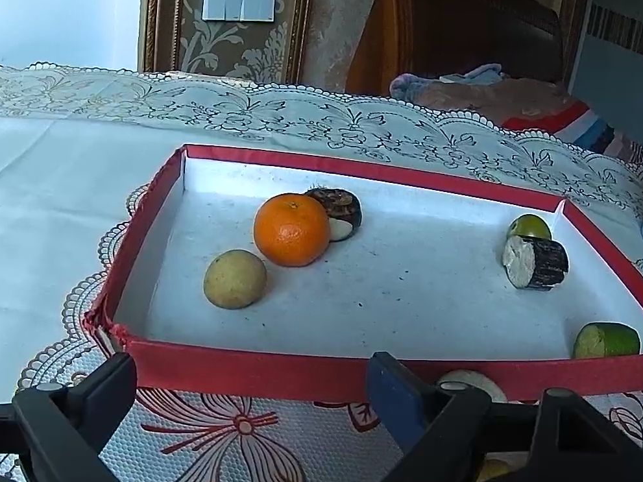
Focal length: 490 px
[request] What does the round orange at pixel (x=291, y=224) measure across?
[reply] 4.3cm.
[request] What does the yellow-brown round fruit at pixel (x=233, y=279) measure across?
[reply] 3.0cm.
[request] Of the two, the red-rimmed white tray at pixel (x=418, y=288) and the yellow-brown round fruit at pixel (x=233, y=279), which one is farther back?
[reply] The red-rimmed white tray.
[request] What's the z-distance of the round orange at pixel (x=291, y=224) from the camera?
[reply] 26.2cm.
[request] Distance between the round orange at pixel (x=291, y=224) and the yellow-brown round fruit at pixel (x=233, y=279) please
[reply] 5.3cm.
